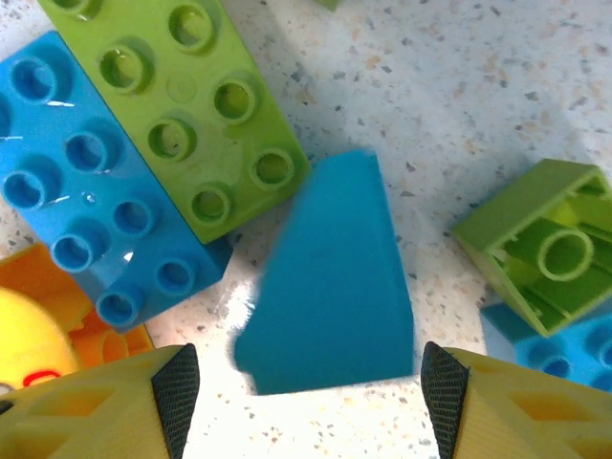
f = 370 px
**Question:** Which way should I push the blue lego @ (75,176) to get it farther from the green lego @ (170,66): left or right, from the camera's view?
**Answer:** left

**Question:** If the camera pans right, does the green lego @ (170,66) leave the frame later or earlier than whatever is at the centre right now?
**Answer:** earlier

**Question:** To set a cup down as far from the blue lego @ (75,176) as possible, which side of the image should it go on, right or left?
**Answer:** right

